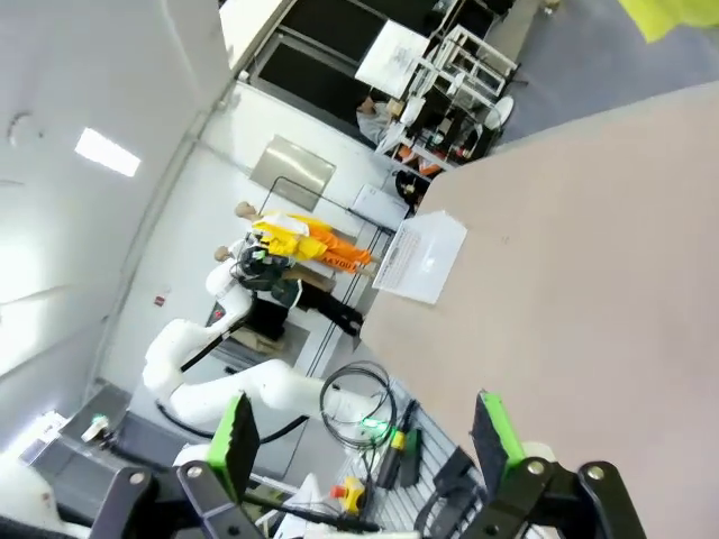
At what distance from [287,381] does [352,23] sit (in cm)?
461.7

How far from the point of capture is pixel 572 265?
0.536 m

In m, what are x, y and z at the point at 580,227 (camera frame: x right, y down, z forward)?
(0.331, -0.088, 0.550)

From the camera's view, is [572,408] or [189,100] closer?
[572,408]

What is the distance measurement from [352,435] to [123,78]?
2481mm

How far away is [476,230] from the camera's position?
2.838ft

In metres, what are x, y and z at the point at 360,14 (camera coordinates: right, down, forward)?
(-0.002, -3.268, 4.165)

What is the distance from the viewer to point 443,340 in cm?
79.6

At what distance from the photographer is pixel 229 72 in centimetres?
388.7

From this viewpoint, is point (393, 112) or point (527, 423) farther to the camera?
point (393, 112)

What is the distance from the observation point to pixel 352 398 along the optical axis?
112.3 cm

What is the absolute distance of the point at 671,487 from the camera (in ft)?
0.855

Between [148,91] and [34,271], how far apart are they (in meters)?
1.519

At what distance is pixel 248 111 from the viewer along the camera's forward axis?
418.3 cm

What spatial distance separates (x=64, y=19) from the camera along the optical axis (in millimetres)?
1213

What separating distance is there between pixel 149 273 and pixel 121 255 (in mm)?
680

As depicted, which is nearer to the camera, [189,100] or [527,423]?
[527,423]
